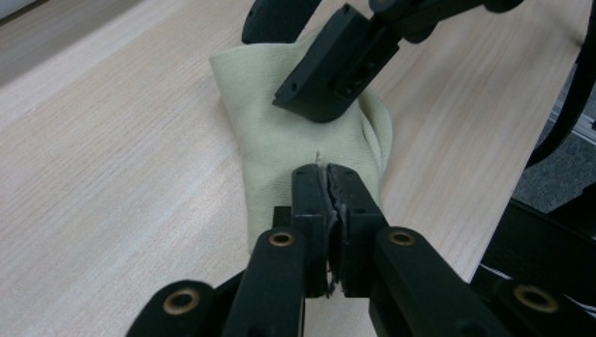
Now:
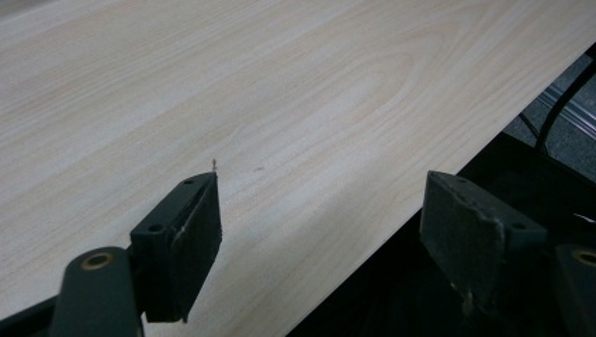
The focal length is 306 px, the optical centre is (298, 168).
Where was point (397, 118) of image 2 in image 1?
out of view
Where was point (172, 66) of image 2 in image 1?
out of view
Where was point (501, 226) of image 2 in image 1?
on the gripper
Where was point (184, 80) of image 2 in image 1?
out of view
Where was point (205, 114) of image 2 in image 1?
out of view
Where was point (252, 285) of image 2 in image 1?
out of view
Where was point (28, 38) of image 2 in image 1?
out of view
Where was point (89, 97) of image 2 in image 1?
out of view
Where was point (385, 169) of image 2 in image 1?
out of view
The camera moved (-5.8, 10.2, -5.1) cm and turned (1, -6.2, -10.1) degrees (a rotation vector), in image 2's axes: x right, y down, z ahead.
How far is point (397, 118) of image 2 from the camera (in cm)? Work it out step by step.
Same point in image 1: out of view, so can't triangulate
Estimated depth ≈ 15.3 cm
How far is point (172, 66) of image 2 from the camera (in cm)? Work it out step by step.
Same point in image 1: out of view, so can't triangulate
Estimated depth ≈ 15.6 cm
